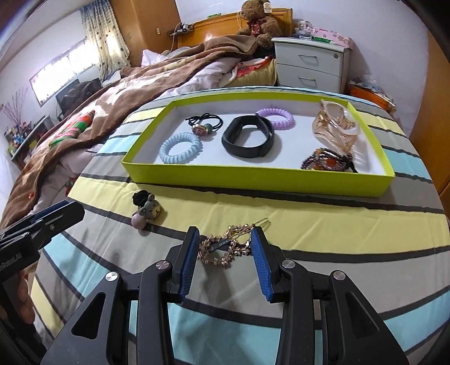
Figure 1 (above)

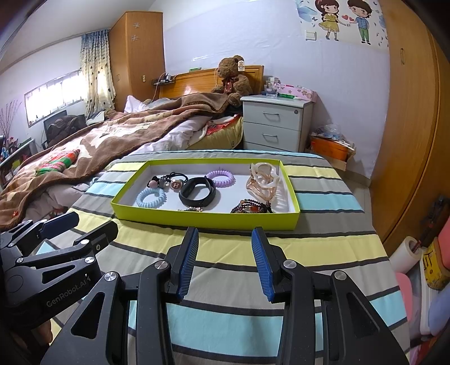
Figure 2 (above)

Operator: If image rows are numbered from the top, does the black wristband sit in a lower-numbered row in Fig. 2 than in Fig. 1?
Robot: no
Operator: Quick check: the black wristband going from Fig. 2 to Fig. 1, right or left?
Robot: right
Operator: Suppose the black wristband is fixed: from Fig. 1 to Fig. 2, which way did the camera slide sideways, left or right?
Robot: right
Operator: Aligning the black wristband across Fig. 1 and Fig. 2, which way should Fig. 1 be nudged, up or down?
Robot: down
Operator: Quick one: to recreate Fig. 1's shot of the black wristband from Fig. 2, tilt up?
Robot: no
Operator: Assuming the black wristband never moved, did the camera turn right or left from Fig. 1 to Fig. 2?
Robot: right
